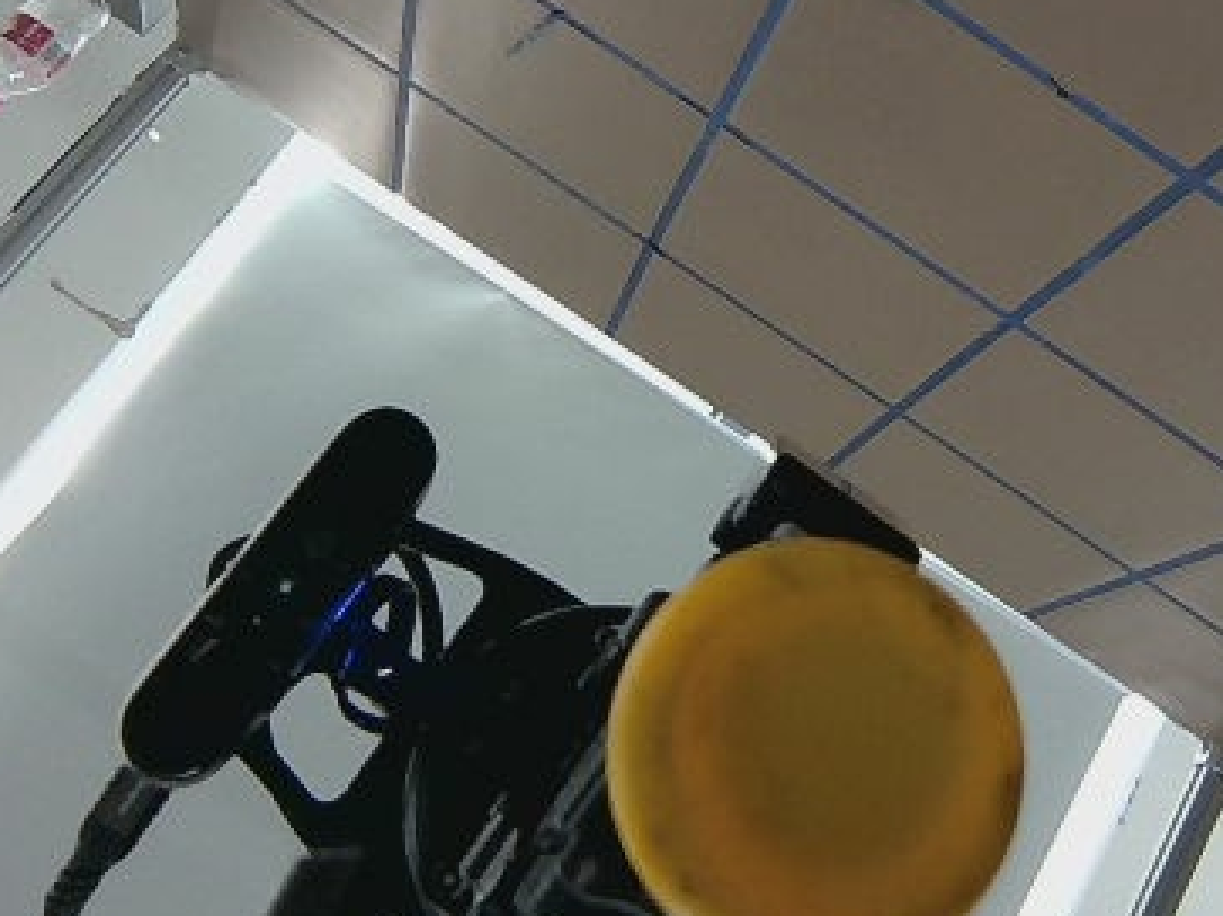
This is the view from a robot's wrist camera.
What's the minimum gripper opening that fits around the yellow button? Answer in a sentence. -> My estimate is 51 mm.
